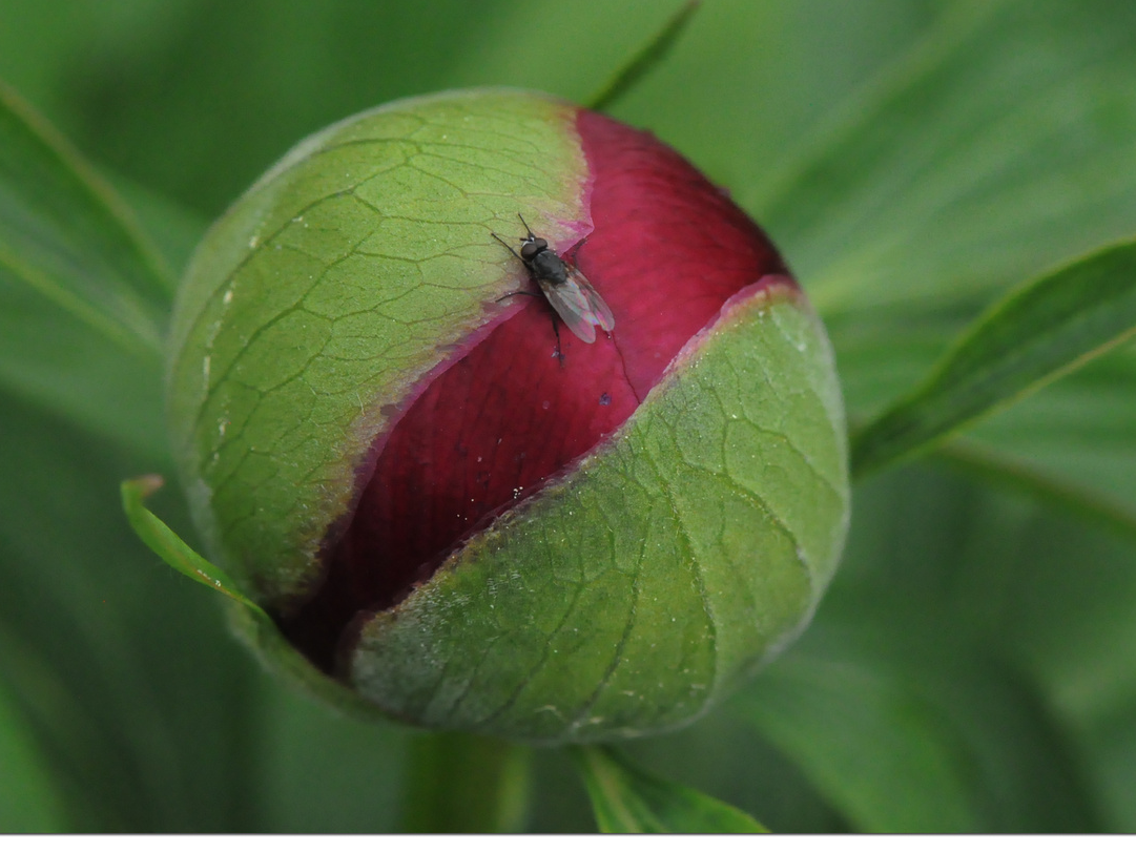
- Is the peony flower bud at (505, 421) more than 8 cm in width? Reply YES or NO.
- NO
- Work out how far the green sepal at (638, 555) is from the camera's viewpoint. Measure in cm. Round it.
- roughly 11 cm
